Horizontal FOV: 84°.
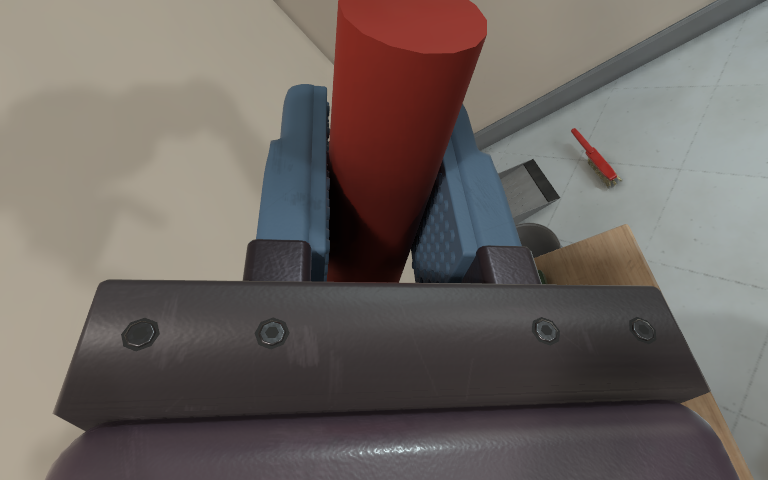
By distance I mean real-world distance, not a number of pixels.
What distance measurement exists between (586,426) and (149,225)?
77.2 centimetres

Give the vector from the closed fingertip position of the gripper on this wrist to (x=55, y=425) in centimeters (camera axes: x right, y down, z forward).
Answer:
(-38.4, 24.8, 37.7)

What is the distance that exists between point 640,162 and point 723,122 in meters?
0.256

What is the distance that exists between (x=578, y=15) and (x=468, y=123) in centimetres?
171.0

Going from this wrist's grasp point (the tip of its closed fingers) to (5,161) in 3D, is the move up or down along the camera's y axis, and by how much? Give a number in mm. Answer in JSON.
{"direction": "up", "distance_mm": 76}

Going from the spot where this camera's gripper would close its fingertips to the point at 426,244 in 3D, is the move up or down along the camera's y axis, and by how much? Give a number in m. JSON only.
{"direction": "down", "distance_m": 0.030}

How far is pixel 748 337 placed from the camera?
1108 mm

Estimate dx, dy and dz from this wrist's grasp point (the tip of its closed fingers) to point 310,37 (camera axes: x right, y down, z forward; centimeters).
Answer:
(-25.4, -68.3, 137.5)

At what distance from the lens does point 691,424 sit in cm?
6.4

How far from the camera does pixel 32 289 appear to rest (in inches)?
21.21

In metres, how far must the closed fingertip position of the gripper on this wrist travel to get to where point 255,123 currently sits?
1.013

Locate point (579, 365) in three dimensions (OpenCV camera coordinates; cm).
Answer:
(3.1, 2.0, 6.7)

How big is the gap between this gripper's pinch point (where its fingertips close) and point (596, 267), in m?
0.498

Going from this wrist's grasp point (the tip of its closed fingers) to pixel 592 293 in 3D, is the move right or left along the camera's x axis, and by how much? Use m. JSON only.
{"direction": "right", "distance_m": 0.041}

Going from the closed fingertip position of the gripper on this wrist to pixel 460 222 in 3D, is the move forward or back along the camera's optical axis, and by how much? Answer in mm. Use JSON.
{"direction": "back", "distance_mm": 38}

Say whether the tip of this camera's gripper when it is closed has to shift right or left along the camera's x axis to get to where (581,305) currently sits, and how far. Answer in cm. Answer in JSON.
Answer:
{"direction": "right", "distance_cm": 3.8}

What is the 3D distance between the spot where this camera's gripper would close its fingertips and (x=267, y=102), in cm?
110.5

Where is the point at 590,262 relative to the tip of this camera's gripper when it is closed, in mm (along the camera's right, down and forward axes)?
(268, 58, 419)

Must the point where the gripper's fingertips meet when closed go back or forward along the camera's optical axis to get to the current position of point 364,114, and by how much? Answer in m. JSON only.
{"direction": "back", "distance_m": 0.051}

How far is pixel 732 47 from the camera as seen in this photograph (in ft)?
4.845
